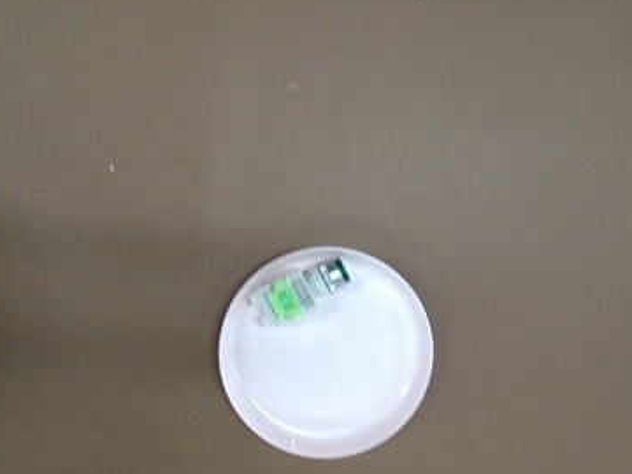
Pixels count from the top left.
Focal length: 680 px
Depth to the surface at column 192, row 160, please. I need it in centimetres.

58.5 centimetres

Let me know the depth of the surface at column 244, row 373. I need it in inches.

23.2 inches

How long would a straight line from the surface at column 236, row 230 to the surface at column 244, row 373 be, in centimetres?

12.5 centimetres

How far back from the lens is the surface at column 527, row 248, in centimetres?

60.1 centimetres

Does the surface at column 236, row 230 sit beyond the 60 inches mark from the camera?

No

